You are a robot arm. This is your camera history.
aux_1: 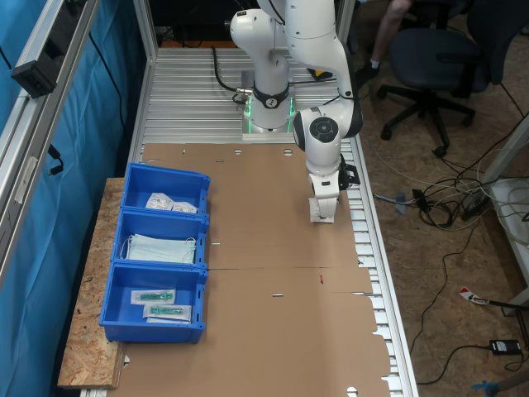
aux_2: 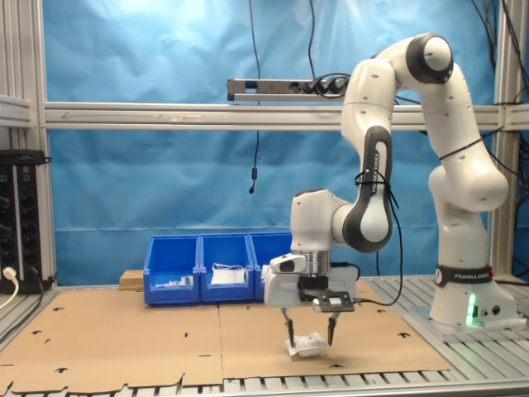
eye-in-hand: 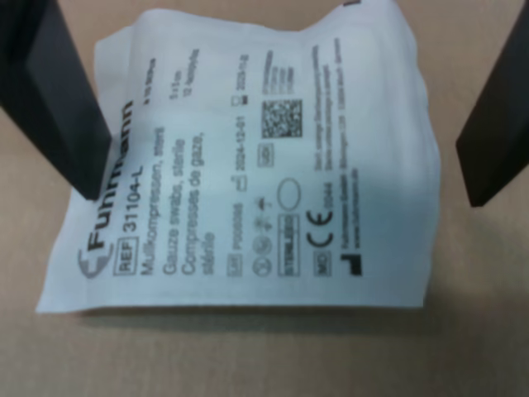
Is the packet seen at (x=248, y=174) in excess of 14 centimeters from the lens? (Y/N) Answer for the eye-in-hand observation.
N
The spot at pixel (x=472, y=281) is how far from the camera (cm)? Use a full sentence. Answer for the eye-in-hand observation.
The depth of the spot at pixel (x=472, y=281) is 12.9 centimeters.
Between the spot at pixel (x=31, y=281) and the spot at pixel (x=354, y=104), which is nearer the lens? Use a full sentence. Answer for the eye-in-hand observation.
Checking the spot at pixel (x=354, y=104) against the spot at pixel (x=31, y=281), the one with less depth is the spot at pixel (x=354, y=104).
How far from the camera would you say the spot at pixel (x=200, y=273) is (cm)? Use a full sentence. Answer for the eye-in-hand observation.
The camera sees the spot at pixel (x=200, y=273) at a depth of 10.1 centimeters.
